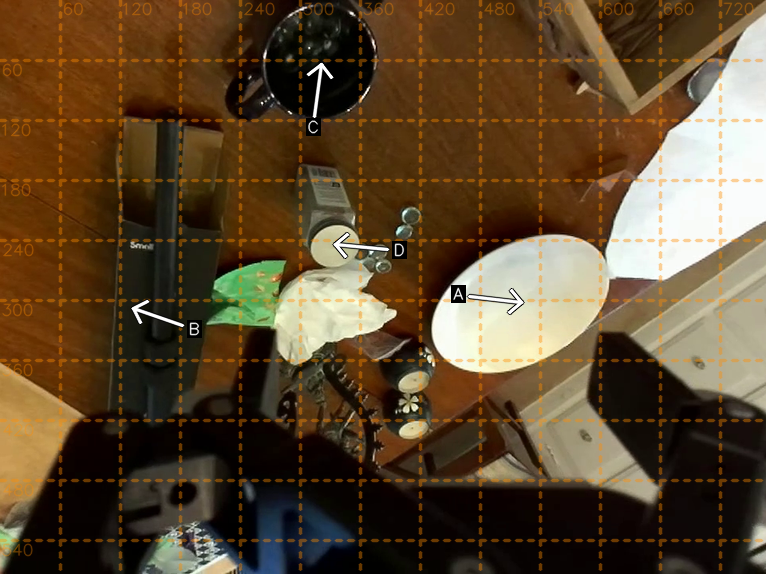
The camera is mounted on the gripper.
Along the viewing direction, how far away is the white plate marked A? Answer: 724 mm
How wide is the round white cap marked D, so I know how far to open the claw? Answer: 41 mm
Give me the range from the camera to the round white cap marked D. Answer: 494 mm
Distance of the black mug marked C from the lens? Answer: 481 mm
